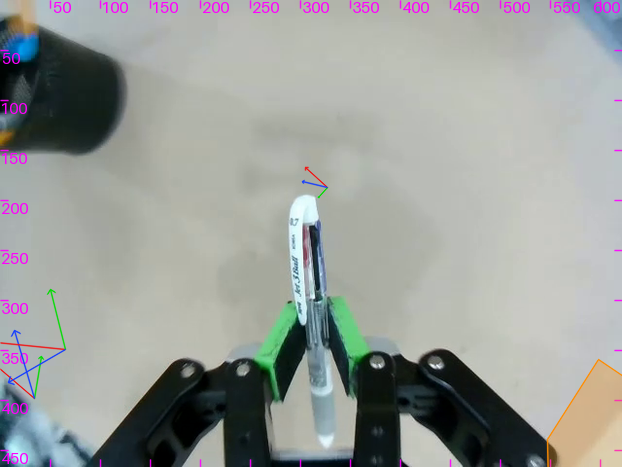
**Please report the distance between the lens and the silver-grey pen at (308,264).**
Close to 13.3 cm.

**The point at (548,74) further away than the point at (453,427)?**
yes

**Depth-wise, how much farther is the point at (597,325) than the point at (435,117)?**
I'd say 3.6 cm.

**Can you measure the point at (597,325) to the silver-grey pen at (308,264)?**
30.9 cm or so.

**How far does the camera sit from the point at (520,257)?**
Around 23.8 cm.

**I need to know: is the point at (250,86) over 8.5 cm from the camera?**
yes

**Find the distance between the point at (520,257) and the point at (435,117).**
Close to 12.4 cm.

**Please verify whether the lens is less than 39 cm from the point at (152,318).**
yes

